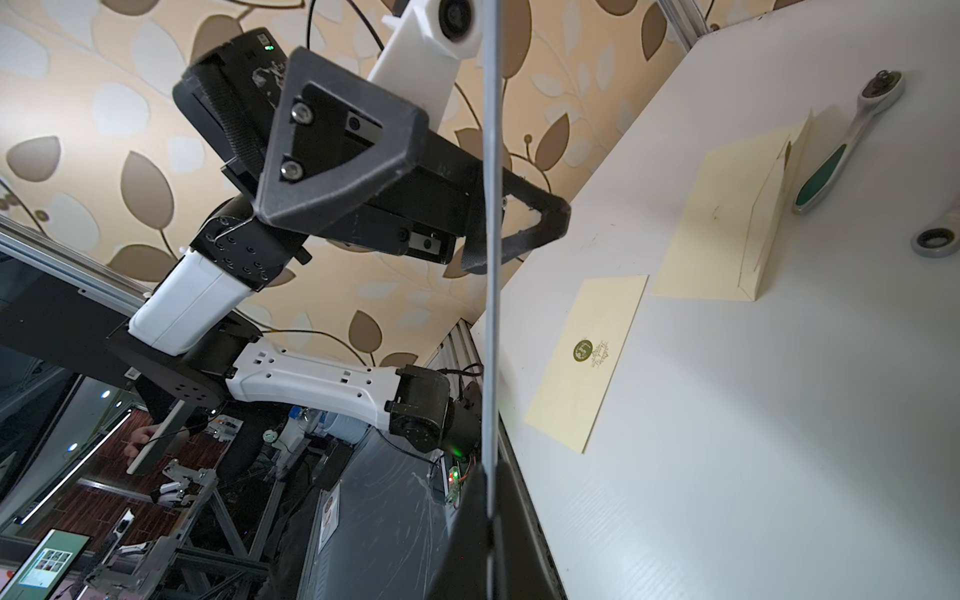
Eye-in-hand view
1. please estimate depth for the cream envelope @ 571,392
423 millimetres
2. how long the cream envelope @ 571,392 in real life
216 millimetres
